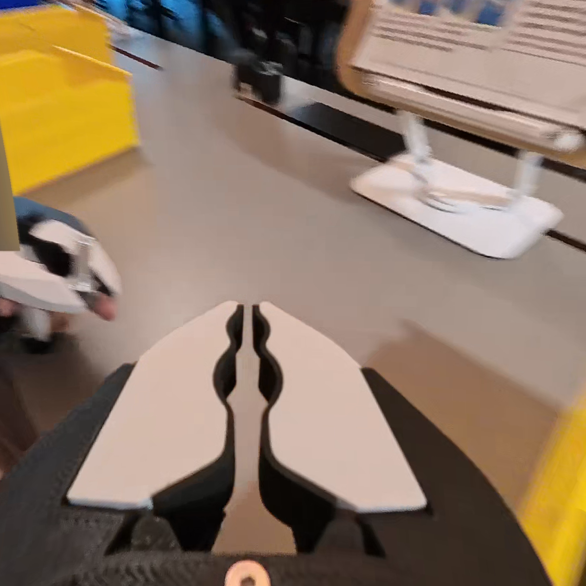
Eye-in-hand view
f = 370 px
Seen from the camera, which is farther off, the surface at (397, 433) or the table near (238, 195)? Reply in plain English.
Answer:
The table near (238, 195) is the more distant one.
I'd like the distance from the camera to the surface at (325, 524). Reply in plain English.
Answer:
Estimated at 2.6 inches.
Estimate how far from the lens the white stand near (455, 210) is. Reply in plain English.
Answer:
Estimated at 20.7 inches.
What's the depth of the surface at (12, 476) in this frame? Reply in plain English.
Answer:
It's about 2.3 inches away.
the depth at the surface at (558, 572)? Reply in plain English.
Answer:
Somewhere near 5.9 inches.
